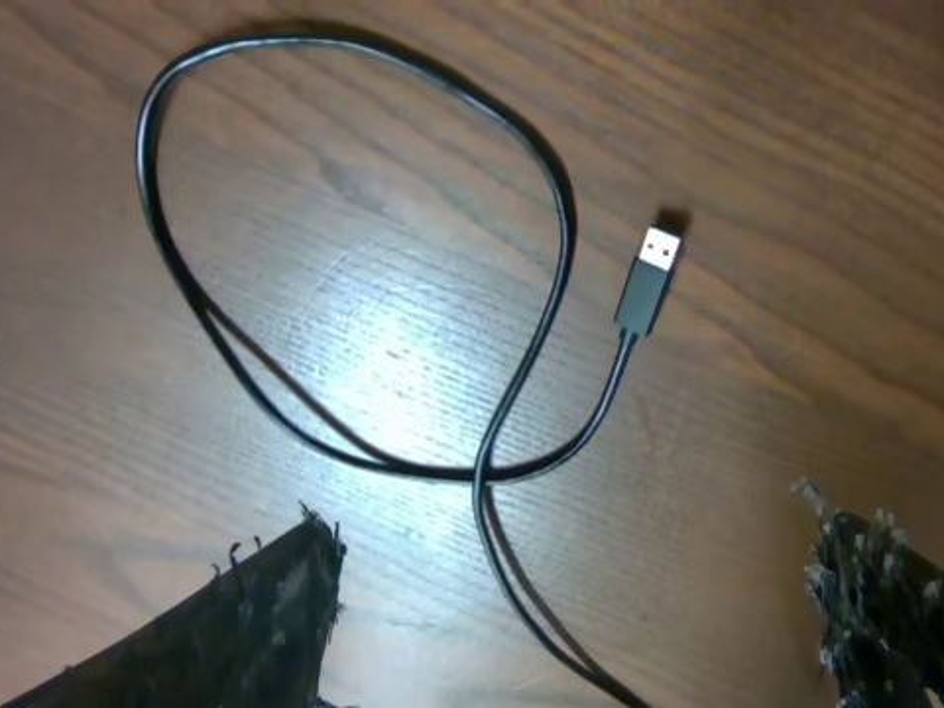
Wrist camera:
Prompt: tcp to the USB plug along the approach axis, how far
A) 14.8 cm
B) 7.9 cm
Response: A

Prompt: How far apart sideways are the gripper tips and the USB plug, and in what direction?
A) 3.1 cm left
B) 3.1 cm right
Response: B

